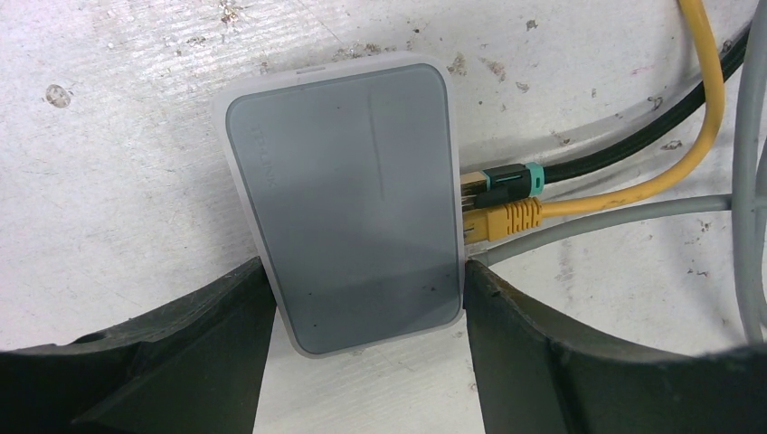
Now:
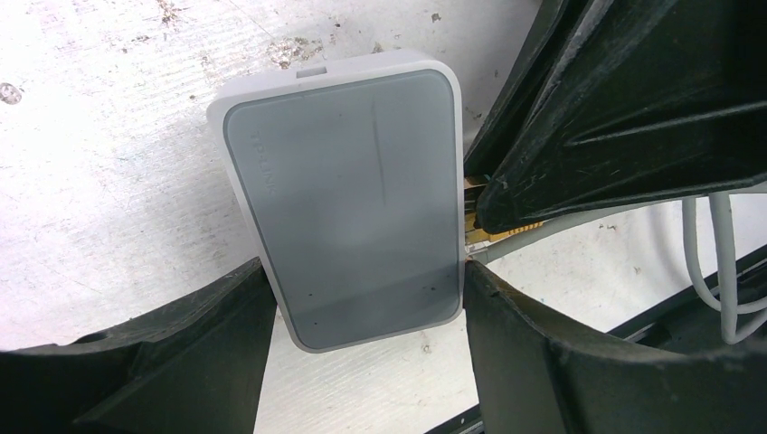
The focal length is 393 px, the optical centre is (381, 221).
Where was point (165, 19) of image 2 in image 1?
[224, 18]
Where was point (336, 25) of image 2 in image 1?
[415, 31]
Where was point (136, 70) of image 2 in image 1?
[189, 74]
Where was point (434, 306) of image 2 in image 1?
moved
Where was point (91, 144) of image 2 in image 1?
[139, 153]
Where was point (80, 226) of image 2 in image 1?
[123, 238]
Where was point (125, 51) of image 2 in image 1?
[179, 53]
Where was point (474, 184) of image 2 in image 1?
moved
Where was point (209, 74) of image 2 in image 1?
hidden
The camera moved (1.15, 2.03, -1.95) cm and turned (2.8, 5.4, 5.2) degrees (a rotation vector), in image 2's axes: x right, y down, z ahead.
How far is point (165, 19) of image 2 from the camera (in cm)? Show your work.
Match in image 1: (224, 18)
Lens distortion: small
Corrected for the turn = (224, 18) rotated by (-2.8, -5.4, -5.2) degrees = (166, 50)
Parallax in y = 50 − 19 = 31 px
Pixels from centre = 50 − 221 = -171 px
Depth = (focal length × move down − pixels from centre × move ahead) / parallax = (393 × 2.03 − (-171) × (-1.95)) / 31 = (797.79 − 333.45) / 31 = 464.34 / 31 = 15.0 cm
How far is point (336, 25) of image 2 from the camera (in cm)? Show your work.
Match in image 1: (415, 31)
Lens distortion: small
Corrected for the turn = (415, 31) rotated by (-2.8, -5.4, -5.2) degrees = (362, 54)
Parallax in y = 54 − 25 = 29 px
Pixels from centre = 54 − 221 = -167 px
Depth = (focal length × move down − pixels from centre × move ahead) / parallax = (393 × 2.03 − (-167) × (-1.95)) / 29 = (797.79 − 325.65) / 29 = 472.14 / 29 = 16.3 cm
